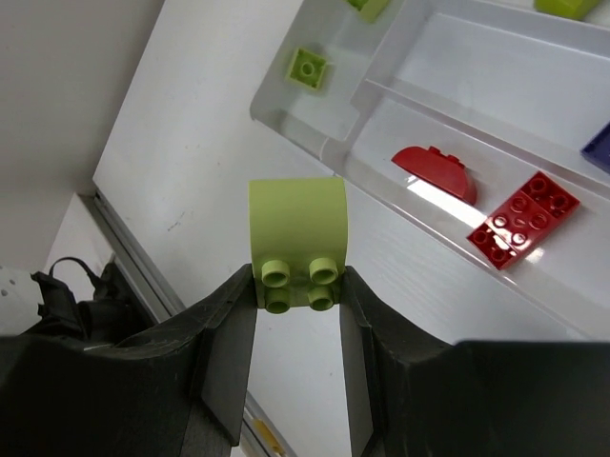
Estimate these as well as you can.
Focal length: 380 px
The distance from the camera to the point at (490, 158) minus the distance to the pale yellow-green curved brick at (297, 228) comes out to 15 cm.
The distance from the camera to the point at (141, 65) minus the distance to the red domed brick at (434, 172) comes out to 34 cm.
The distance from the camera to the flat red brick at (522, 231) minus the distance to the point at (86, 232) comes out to -39 cm.
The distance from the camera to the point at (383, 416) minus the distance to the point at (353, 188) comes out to -28 cm.
